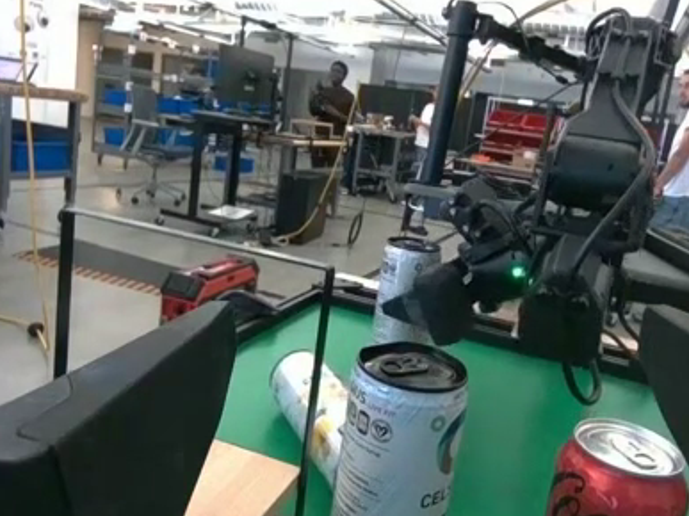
Which direction, left or right as seen by the camera, moves the red can at (x=618, y=495) horizontally farther from the black-topped can at (x=408, y=379)?
right
If the robot must leave behind whichever item appears nearer the bottom of the photo, which of the red can at (x=618, y=495) or the black-topped can at (x=408, y=379) does it take?
the black-topped can
Reading the image from its top edge downward, does the black-topped can at (x=408, y=379) come before the red can at (x=618, y=495)?
yes
If a robot misplaced the black-topped can at (x=408, y=379) onto the red can at (x=618, y=495)'s location, which direction in the image fixes it, left or right?
left
